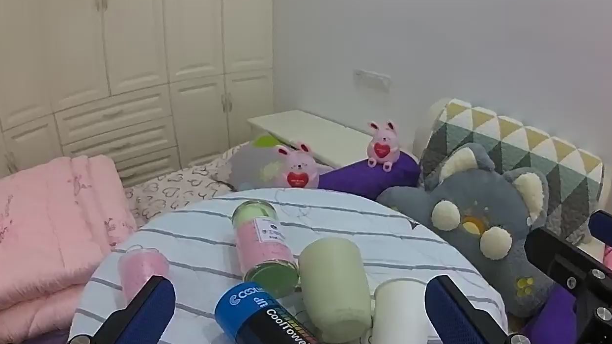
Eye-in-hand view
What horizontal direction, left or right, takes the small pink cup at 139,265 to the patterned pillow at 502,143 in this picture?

right

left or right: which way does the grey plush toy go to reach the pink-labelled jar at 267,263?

left

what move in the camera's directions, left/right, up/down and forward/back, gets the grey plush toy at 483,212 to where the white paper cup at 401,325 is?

left 43.2 cm, down 6.7 cm and back 49.6 cm

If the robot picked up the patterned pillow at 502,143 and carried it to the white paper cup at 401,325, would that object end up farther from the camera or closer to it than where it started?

closer

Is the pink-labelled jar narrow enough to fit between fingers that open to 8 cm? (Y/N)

Y

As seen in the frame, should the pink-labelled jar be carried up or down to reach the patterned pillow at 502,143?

up

